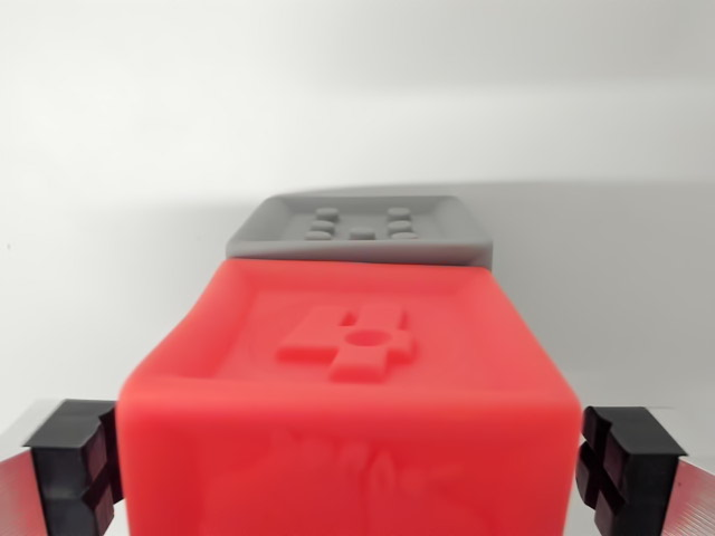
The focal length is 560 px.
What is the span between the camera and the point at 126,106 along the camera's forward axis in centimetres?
15.3

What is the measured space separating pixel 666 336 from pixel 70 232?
178mm

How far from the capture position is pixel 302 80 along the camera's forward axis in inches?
5.95

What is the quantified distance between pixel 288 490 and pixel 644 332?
139 millimetres

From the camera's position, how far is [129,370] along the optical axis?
0.579 feet

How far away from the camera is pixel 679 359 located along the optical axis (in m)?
0.175

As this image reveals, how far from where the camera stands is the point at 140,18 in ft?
0.482

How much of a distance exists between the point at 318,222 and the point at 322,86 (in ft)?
0.130

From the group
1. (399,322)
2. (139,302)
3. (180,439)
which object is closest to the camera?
(180,439)

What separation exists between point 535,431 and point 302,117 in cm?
11.2

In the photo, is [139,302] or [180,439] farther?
[139,302]

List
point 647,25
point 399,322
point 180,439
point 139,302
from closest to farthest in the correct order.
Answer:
point 180,439 < point 399,322 < point 647,25 < point 139,302

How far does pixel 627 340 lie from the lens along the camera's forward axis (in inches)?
6.80

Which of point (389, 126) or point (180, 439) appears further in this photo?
point (389, 126)

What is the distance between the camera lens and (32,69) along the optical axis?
0.150 m

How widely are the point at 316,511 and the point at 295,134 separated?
0.357 ft

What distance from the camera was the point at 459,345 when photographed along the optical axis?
0.277 ft

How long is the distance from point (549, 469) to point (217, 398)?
0.134 ft

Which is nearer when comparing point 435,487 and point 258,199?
point 435,487

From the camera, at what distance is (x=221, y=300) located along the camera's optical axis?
0.091m

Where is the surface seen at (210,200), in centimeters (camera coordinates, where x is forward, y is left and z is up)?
(16.1, 4.4, 2.0)

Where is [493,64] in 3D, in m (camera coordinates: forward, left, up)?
(0.150, -0.033, 0.054)

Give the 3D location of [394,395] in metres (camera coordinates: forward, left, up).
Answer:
(0.068, -0.003, -0.015)
